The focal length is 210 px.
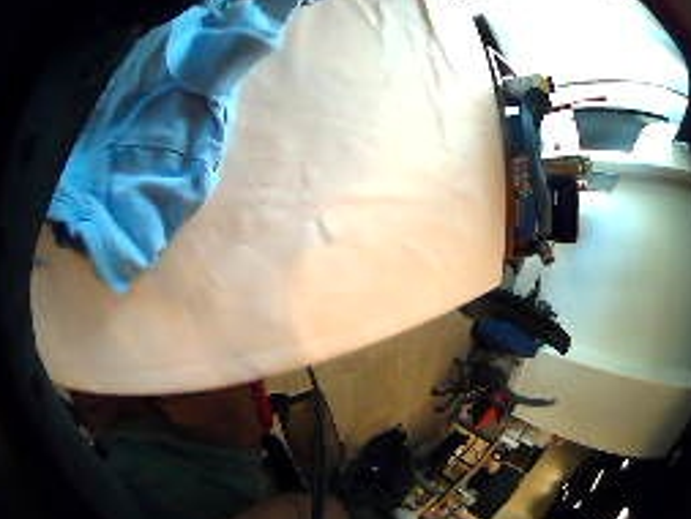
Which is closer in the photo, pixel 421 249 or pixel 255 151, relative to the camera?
pixel 255 151

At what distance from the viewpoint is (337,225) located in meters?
0.17

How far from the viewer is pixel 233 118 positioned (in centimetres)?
11.5

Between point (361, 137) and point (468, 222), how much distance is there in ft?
0.60

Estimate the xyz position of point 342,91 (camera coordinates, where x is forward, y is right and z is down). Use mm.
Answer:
(147, -5, -143)

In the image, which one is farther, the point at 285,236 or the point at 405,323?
the point at 405,323

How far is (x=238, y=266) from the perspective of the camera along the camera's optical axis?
0.13 meters

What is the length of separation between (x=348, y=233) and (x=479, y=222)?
21.3 cm

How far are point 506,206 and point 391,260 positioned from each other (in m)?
0.30

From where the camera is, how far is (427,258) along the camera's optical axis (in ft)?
0.71

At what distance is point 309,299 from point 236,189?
95 millimetres

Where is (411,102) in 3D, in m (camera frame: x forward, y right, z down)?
(0.182, 0.068, -0.168)

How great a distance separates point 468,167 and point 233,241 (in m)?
0.28

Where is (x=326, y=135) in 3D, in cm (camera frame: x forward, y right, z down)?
(14.8, -1.6, -9.7)

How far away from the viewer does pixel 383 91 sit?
0.541ft

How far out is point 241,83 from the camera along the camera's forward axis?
0.11 metres

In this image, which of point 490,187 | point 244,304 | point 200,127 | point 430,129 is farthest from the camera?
point 490,187

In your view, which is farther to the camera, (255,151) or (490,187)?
(490,187)

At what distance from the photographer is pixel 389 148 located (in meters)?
0.18

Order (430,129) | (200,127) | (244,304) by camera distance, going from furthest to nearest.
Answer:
(430,129), (244,304), (200,127)

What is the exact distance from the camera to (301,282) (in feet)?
0.52

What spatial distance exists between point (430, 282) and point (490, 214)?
0.17m

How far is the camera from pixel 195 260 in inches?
4.73
